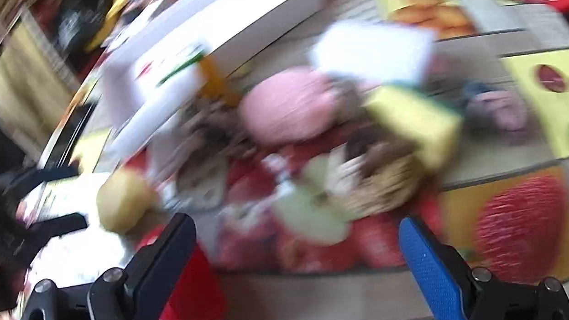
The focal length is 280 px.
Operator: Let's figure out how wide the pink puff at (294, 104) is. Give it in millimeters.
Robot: That'd be about 68 mm.
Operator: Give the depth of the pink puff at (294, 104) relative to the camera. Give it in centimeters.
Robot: Depth: 19.5 cm.
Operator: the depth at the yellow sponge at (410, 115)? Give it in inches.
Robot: It's 6.1 in away.
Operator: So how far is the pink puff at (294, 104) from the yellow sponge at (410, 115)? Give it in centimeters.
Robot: Approximately 8.0 cm.
